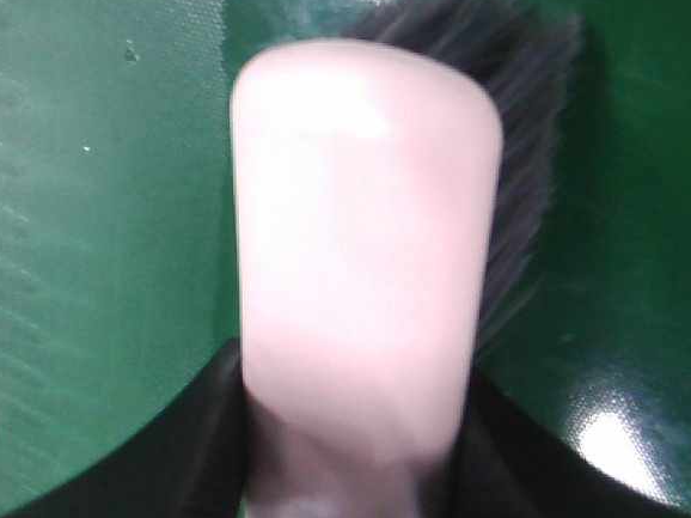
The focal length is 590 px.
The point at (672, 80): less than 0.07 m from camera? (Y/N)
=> N
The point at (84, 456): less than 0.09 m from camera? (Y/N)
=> N
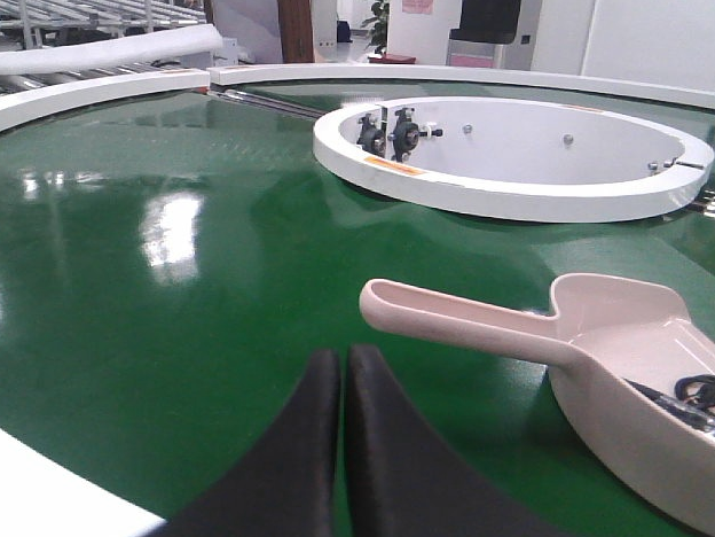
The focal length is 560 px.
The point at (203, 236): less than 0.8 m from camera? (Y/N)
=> Y
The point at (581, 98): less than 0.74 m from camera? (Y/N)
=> N
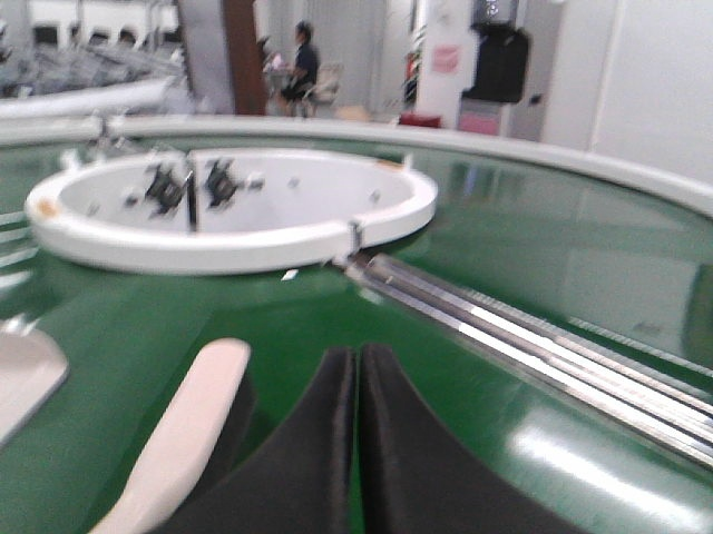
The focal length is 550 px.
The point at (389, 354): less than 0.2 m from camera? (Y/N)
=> Y
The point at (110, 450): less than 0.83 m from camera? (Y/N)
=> Y
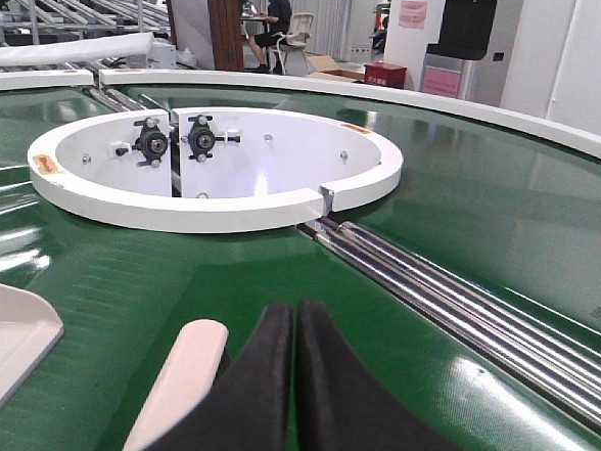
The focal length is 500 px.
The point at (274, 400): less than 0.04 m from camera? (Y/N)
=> N
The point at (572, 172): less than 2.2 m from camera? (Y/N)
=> Y
